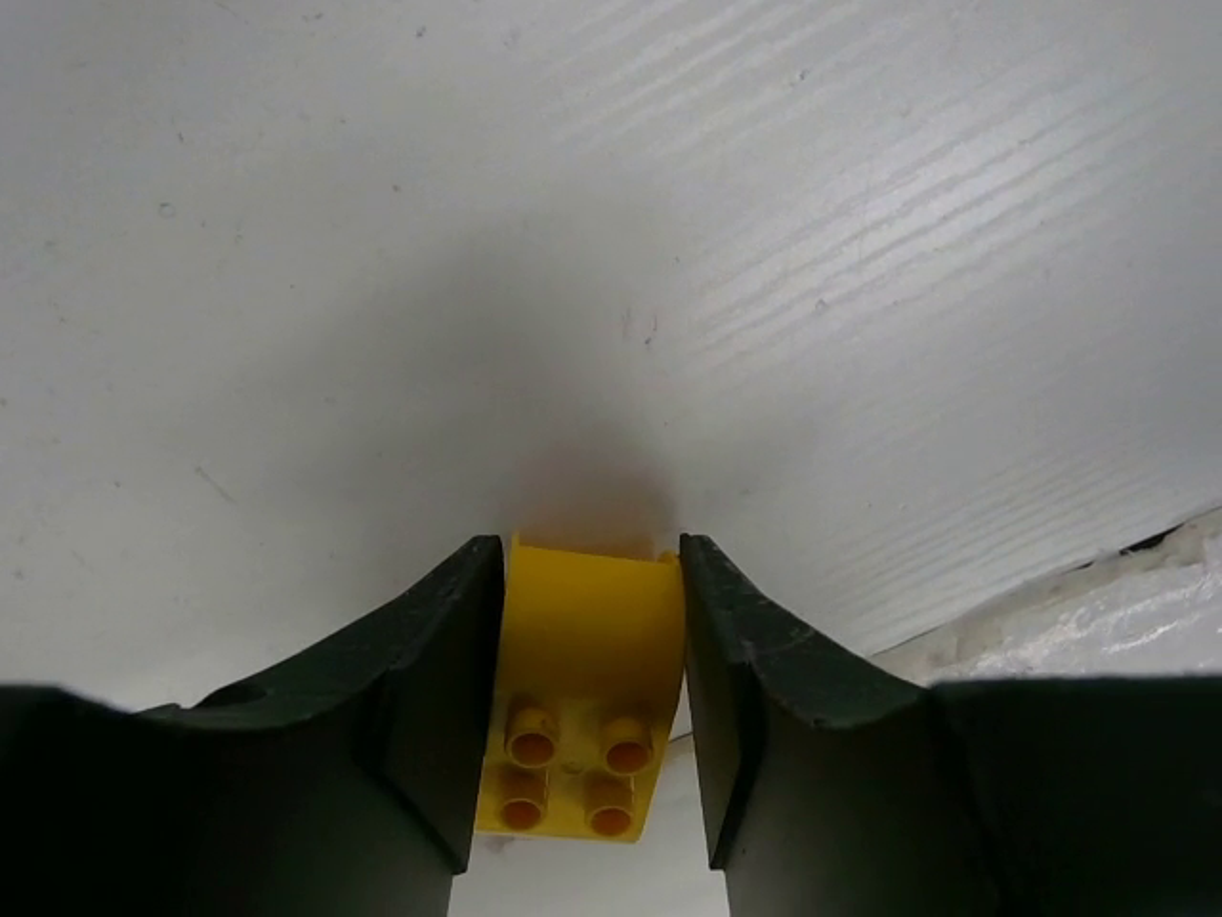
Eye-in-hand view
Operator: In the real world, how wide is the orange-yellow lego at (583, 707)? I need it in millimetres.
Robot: 31
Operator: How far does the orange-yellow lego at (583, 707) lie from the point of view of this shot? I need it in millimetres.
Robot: 128
